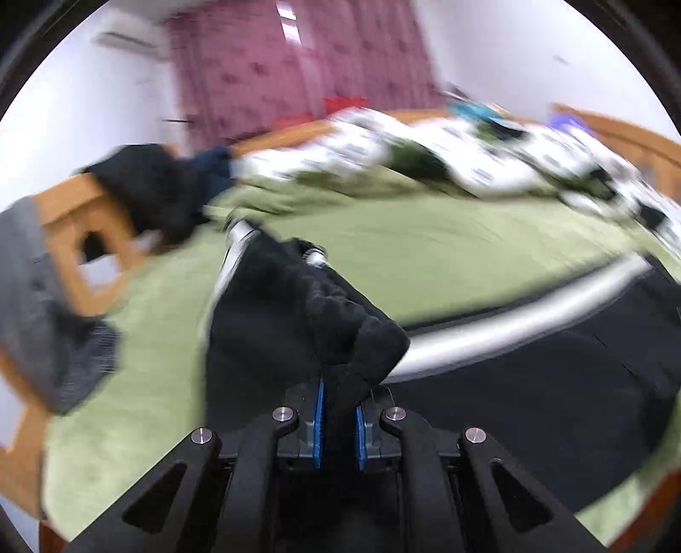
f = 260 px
What's the z-distance of pixel (485,458) from the camera? Use mm. -> 48
What is the distance between the camera and pixel (386,286)? Use mm. -> 378
depth from camera for pixel (457,351)
Use mm. -> 244
Can you measure pixel (148,275) to pixel (327,229)? Use mm. -> 543
I need to know which of pixel (360,86) and pixel (387,442) is farther from the camera. -> pixel (360,86)
